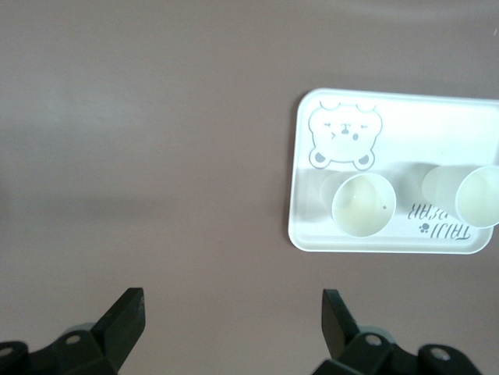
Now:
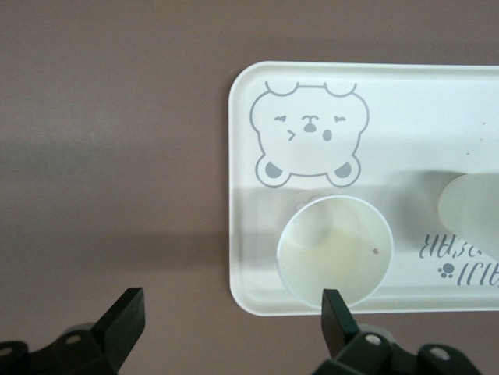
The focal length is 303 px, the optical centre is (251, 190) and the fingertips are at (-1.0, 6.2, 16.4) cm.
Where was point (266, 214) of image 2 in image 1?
[313, 186]
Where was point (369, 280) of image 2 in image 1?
[378, 224]
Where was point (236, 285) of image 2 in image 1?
[292, 231]
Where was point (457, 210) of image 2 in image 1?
[433, 188]
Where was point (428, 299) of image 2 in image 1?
[411, 246]
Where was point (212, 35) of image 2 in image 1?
[288, 69]
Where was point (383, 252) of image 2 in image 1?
[390, 208]
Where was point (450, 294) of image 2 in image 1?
[424, 243]
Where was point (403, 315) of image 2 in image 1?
[393, 256]
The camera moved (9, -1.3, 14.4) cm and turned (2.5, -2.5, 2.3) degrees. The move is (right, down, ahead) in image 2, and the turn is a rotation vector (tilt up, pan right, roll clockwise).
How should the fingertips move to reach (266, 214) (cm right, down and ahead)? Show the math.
Same point in image 1: (313, 186)
Lens distortion: small
With the camera's turn undone = (313, 186) rotated by (-2.5, 2.5, -2.3) degrees = (327, 196)
Parallax in x = 327 - 266 = 61 px
Pixels from centre = 327 - 251 = 76 px
Depth = (focal length * move right - pixels from centre * move ahead) / parallax = (303 * 9 - 76 * 14.4) / 61 = (2727 - 1094.4) / 61 = 1632.6 / 61 = 26.8 cm
Right of the camera = (x - centre x) * depth / focal length = (266 - 251) * 26.8 / 303 = 1.3 cm
Down from the camera = (y - centre y) * depth / focal length = (214 - 190) * 26.8 / 303 = 2.1 cm
From the fingertips = (right, down, depth) - fingertips = (1.3, 2.1, 26.8) - (-1.0, 6.2, 16.4) = (2.3, -4.1, 10.4) cm
Would the fingertips close on that exact spot? no
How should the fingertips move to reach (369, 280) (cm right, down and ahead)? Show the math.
Same point in image 1: (378, 224)
Lens distortion: small
With the camera's turn undone = (378, 224) rotated by (-2.5, 2.5, -2.3) degrees = (396, 233)
Parallax in y = 233 - 280 = -47 px
Pixels from centre = 233 - 190 = 43 px
Depth = (focal length * move down - pixels from centre * move ahead) / parallax = (303 * (-1.3) - 43 * 14.4) / (-47) = (-393.9 - 619.2) / (-47) = -1013.1 / (-47) = 21.6 cm
Right of the camera = (x - centre x) * depth / focal length = (369 - 251) * 21.6 / 303 = 8.4 cm
Down from the camera = (y - centre y) * depth / focal length = (280 - 190) * 21.6 / 303 = 6.4 cm
From the fingertips = (right, down, depth) - fingertips = (8.4, 6.4, 21.6) - (-1.0, 6.2, 16.4) = (9.4, 0.2, 5.2) cm
Would the fingertips close on that exact spot? no
